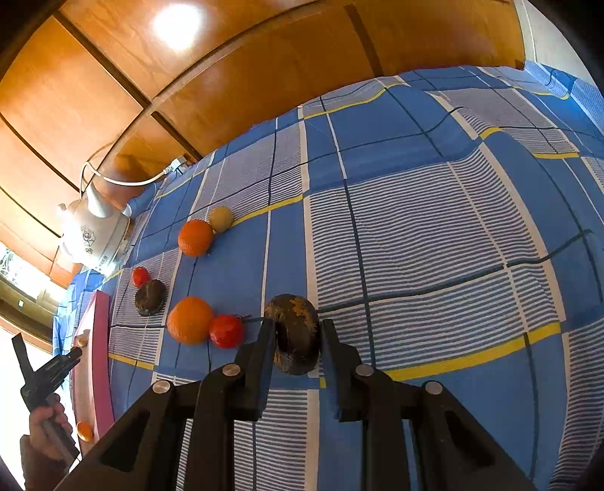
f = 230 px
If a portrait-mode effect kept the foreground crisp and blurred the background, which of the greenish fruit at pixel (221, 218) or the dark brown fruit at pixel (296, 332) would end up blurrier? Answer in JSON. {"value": "the greenish fruit"}
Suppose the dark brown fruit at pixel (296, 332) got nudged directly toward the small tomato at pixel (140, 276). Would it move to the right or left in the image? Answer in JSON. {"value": "left"}
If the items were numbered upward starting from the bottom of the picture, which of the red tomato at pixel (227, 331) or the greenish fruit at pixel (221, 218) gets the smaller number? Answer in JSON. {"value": "the red tomato"}
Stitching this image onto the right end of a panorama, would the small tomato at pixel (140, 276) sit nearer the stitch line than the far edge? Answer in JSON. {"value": "yes"}
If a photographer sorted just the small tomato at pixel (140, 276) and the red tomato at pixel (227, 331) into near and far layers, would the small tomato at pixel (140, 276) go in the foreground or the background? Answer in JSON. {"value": "the background"}
